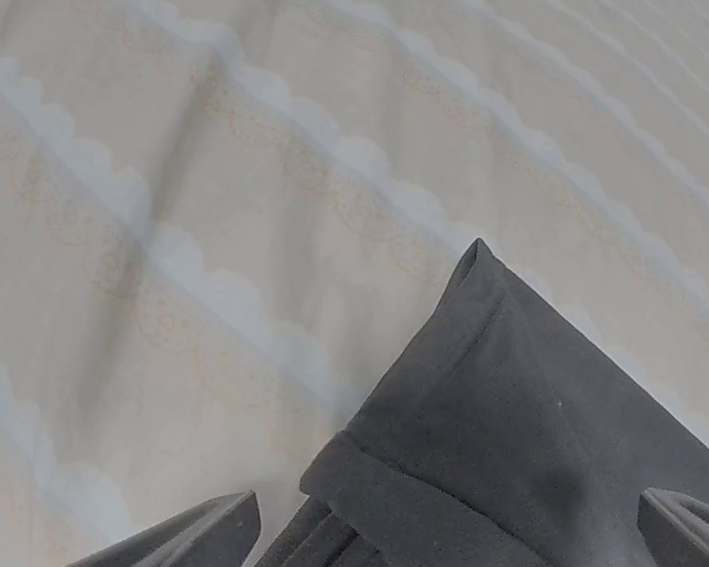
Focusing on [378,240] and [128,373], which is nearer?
[128,373]

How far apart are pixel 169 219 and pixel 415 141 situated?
0.341 feet

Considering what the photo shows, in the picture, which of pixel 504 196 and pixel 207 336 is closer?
pixel 207 336

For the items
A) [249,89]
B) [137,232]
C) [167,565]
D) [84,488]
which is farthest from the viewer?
[249,89]

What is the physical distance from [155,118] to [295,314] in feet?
0.324

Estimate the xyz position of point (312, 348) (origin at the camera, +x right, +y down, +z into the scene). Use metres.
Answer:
(-0.014, 0.021, 0.138)

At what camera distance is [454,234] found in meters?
0.163

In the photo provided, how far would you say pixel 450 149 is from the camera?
7.01 inches

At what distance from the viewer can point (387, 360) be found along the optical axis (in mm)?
140

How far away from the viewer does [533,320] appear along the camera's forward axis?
0.146 meters

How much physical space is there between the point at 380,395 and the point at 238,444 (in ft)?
0.154

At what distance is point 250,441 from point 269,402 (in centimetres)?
1.4

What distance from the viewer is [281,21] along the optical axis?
191 millimetres

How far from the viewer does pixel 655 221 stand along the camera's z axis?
188 mm

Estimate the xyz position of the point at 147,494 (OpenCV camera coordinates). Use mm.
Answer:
(-65, 62, 114)

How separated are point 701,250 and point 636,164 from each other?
0.215 feet

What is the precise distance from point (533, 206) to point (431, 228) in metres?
0.054

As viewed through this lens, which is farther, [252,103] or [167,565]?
[252,103]

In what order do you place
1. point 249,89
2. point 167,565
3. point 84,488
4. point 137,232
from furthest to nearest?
point 249,89 → point 137,232 → point 84,488 → point 167,565

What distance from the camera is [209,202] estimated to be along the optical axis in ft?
0.494

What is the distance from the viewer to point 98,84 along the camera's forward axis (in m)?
0.162

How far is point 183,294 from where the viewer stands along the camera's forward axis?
13.8cm

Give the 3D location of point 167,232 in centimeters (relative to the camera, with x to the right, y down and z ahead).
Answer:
(-6.6, -1.8, 14.4)
